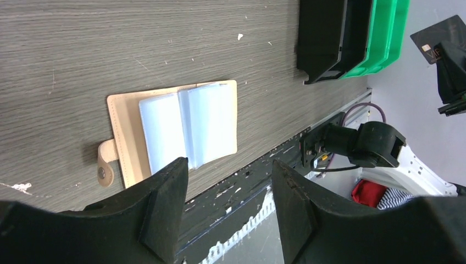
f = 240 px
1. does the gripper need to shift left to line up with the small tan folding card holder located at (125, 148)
Yes.
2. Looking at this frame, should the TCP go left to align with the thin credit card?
No.
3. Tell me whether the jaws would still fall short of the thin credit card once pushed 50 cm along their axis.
No.
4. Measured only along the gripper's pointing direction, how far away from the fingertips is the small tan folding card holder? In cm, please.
5.8 cm.
